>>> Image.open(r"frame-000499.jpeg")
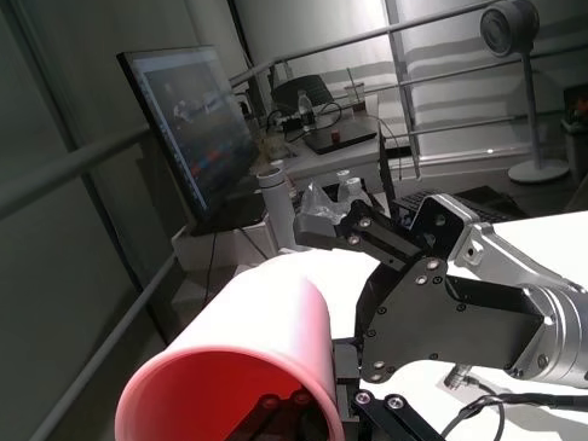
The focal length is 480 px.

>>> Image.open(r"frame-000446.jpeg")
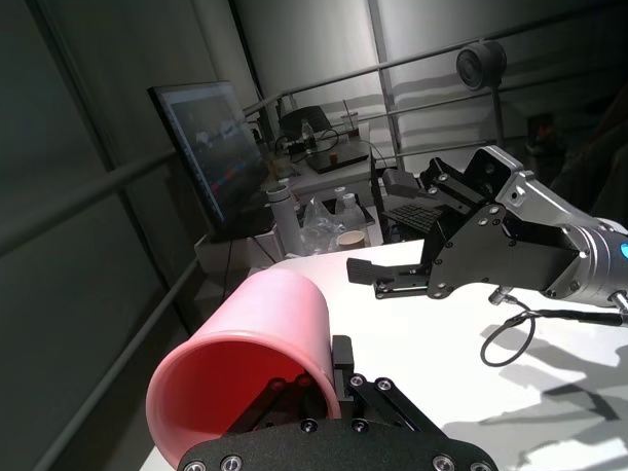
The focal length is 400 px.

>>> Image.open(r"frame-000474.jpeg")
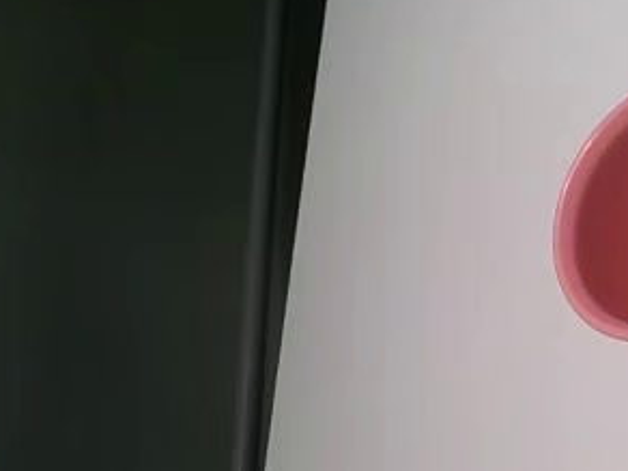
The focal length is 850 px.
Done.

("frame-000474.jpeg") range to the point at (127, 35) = 109.3 cm
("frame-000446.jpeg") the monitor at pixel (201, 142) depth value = 102.5 cm
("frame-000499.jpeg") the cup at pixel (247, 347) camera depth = 12.9 cm
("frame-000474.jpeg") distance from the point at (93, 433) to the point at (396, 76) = 56.4 cm
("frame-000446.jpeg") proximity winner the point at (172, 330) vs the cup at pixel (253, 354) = the cup at pixel (253, 354)
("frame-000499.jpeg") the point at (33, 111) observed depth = 114.0 cm
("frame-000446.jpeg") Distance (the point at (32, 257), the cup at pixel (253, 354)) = 92.0 cm
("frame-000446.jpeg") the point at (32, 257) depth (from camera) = 88.5 cm
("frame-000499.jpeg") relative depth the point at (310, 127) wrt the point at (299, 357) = 191.6 cm
